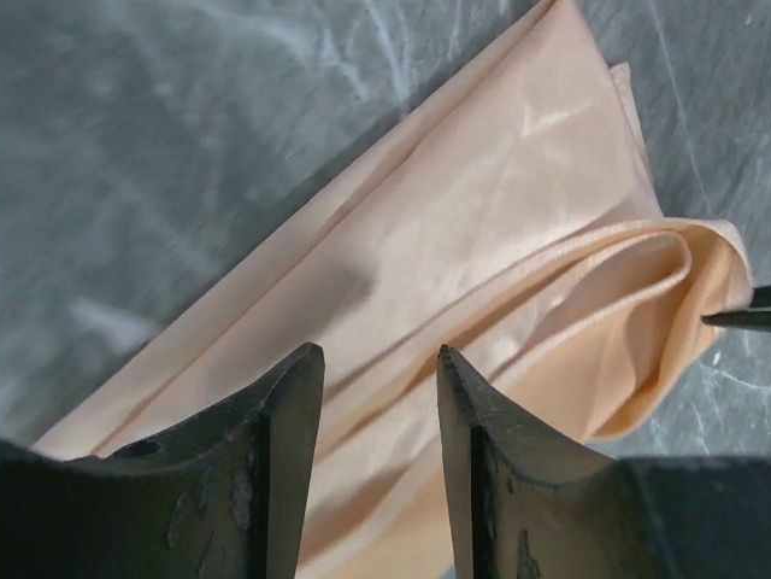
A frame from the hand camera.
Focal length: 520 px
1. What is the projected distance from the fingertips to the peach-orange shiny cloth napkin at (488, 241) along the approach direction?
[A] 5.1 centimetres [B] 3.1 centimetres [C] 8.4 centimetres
A
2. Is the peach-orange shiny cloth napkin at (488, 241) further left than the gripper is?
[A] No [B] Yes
A
